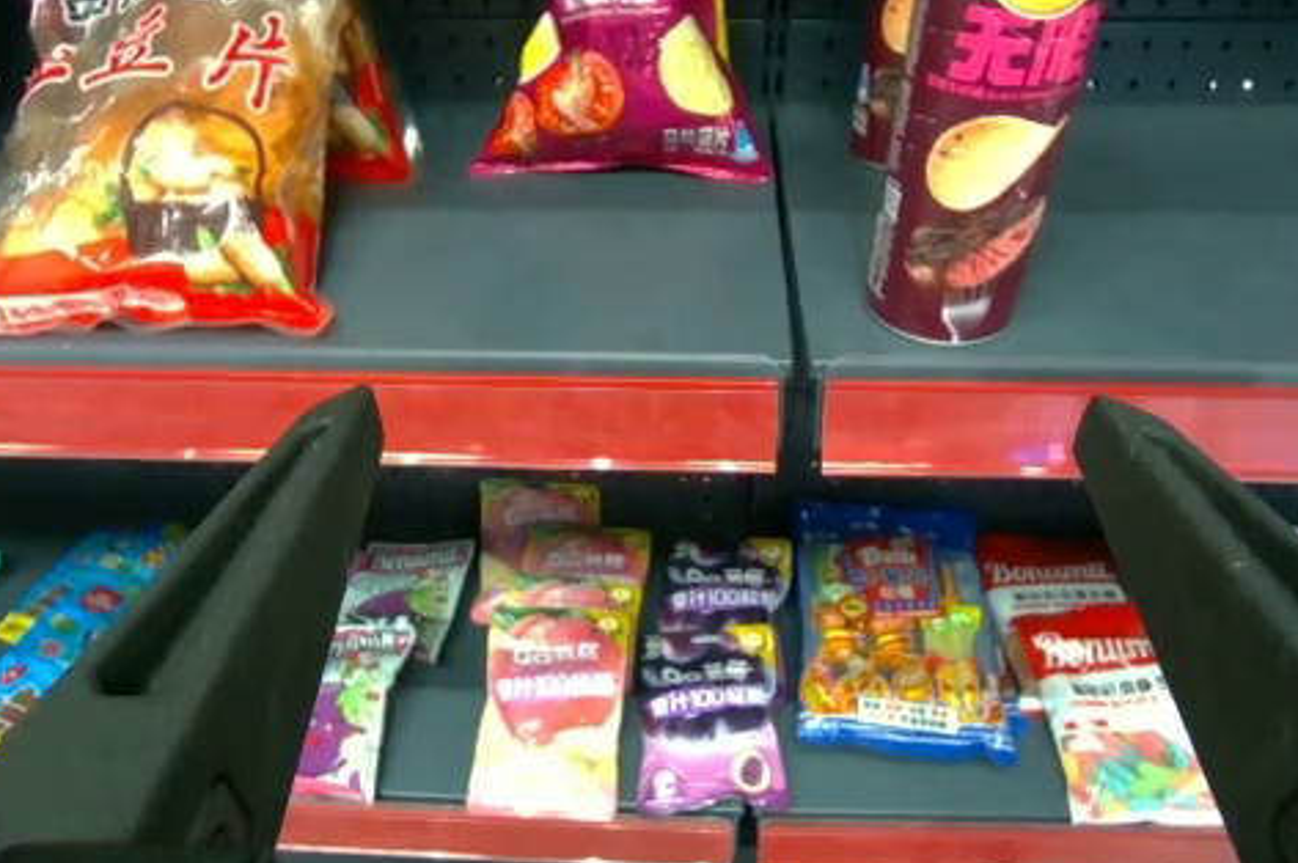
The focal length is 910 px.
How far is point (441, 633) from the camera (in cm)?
73.6
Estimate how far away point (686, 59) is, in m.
0.473
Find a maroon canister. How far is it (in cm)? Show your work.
Location: (974, 133)
Endpoints: (897, 122), (1056, 155)
Apparent span = sqrt((1056 - 897)^2 + (155 - 122)^2) = 162 px
Actual span ≈ 6.0 cm
Distance from the camera = focal length * actual span / apparent span = 910 * 6.0 / 162 = 33.7 cm
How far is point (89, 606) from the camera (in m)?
0.773
